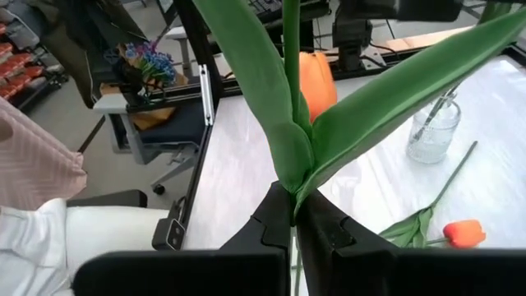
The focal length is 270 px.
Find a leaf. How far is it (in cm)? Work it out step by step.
Location: (358, 122)
Edges: (380, 75), (411, 113)
Size in pixels = sqrt((411 - 380)^2 + (113 - 75)^2) = 49 px
Physical size: about 1.7 cm
Depth = focal length * physical size / size in pixels = 270 * 1.7 / 49 = 9.4 cm
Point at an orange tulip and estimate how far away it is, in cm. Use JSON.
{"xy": [464, 233], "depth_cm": 33.8}
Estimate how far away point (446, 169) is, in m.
0.44
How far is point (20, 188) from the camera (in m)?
1.60
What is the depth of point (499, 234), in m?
0.36
